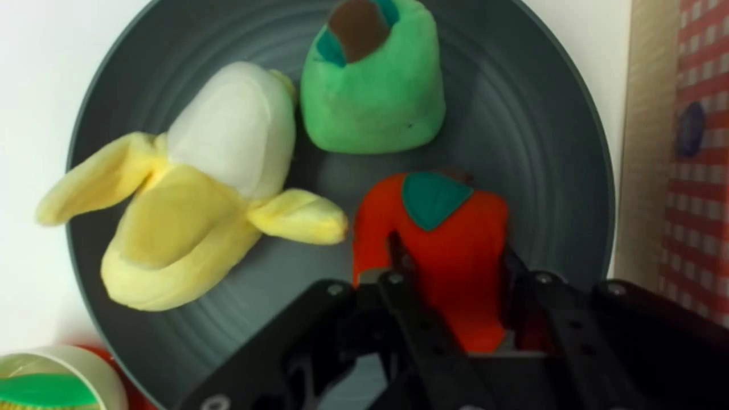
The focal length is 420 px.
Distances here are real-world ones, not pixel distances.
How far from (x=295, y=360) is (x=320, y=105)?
90 millimetres

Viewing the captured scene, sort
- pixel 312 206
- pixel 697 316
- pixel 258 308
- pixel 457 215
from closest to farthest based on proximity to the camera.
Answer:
1. pixel 697 316
2. pixel 457 215
3. pixel 312 206
4. pixel 258 308

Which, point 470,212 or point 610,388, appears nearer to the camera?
point 610,388

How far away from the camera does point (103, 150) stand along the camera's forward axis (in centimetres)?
16.5

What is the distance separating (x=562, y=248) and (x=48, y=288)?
0.943 ft

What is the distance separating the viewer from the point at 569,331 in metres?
0.095

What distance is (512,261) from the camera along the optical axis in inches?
5.53

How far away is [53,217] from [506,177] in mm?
198

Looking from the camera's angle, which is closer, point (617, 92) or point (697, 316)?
point (697, 316)

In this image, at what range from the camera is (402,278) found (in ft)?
0.413

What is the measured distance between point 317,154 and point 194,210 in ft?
0.268

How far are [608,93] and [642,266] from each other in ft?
0.307

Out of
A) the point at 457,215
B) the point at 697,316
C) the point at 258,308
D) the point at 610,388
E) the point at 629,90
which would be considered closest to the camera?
the point at 610,388

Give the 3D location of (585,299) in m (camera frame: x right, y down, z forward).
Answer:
(0.064, 0.027, 0.122)

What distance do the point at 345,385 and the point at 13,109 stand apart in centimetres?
24.1

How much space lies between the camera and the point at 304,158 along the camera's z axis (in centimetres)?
22.2

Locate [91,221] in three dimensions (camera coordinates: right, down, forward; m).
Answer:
(-0.133, 0.007, 0.203)

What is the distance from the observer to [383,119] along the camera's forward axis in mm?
150

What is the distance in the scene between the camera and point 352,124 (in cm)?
15.3

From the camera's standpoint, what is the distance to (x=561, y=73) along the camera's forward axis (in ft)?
0.607

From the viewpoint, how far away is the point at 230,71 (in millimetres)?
165

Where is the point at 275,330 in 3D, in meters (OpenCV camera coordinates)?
(-0.022, 0.030, 0.102)

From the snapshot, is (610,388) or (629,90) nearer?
(610,388)
